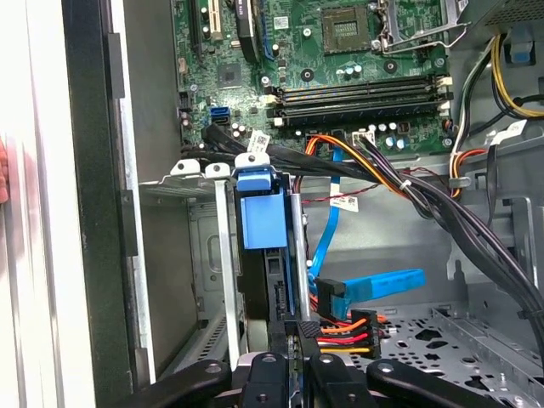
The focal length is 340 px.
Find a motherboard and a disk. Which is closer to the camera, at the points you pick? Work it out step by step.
Motherboard: pixel (340, 51), depth ≈ 30.3 cm
Disk: pixel (256, 217), depth ≈ 16.7 cm
Comparison: 16.7 < 30.3
Answer: disk
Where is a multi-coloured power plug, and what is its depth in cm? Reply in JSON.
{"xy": [350, 326], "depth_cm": 17.4}
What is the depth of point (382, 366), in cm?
10.1
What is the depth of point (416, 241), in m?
0.315
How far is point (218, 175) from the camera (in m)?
0.167
